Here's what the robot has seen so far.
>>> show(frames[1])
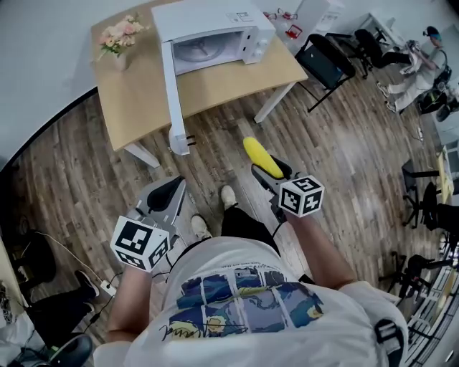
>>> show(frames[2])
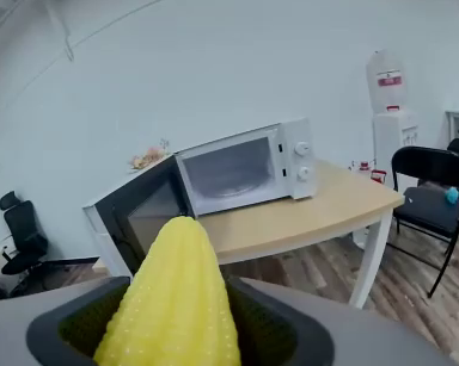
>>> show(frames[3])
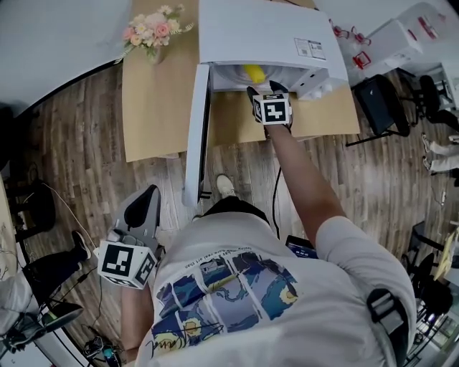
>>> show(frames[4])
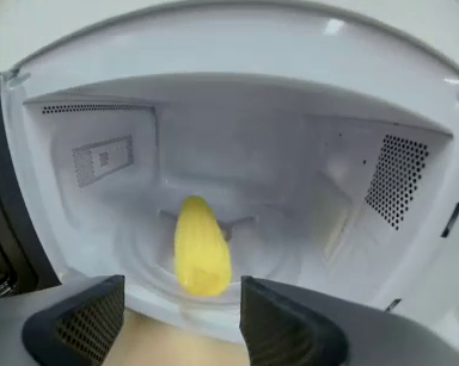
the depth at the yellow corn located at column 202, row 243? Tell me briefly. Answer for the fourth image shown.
About 0.144 m from the camera.
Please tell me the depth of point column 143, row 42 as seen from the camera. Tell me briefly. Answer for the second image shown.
About 1.041 m.
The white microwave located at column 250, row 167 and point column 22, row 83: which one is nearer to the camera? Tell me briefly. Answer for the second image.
The white microwave located at column 250, row 167 is nearer.
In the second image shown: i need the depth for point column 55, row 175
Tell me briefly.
Looks like 1.212 m.
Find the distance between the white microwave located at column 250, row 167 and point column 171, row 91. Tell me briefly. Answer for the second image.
I get 0.897 m.
